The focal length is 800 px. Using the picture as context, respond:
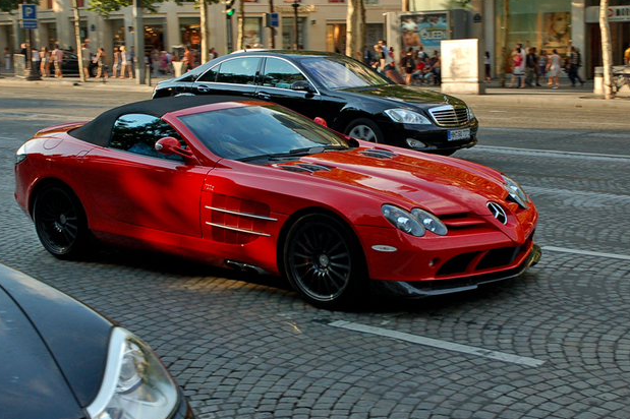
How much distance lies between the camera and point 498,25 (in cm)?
3895

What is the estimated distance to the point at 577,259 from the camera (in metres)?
6.27

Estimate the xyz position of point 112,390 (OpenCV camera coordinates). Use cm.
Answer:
(-56, 50, 221)

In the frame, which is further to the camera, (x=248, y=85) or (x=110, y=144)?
(x=248, y=85)

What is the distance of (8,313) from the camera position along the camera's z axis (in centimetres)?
254

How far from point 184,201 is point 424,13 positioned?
1155 inches

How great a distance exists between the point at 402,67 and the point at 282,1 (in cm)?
2868

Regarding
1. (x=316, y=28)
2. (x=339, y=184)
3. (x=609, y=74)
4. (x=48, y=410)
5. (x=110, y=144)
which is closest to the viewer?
(x=48, y=410)

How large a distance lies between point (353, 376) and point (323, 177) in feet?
5.36

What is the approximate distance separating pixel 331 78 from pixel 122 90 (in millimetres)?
23940

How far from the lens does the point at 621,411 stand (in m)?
3.59

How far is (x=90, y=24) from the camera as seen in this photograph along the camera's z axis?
5776 centimetres

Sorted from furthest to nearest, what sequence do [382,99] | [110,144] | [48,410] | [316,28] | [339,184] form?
[316,28] → [382,99] → [110,144] → [339,184] → [48,410]

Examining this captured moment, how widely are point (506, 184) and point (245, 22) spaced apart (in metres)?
55.5

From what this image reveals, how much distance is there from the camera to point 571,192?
9196mm

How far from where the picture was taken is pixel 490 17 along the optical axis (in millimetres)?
39043

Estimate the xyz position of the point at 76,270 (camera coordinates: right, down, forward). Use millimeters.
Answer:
(-1906, 485, 6399)

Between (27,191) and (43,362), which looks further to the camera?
(27,191)

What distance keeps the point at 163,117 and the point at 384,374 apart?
2.97m

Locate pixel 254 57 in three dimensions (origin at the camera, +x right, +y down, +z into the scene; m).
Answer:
(-0.93, -2.36, 12.41)

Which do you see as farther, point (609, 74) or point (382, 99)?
point (609, 74)

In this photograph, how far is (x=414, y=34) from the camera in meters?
34.2

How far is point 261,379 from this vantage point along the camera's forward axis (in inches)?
160
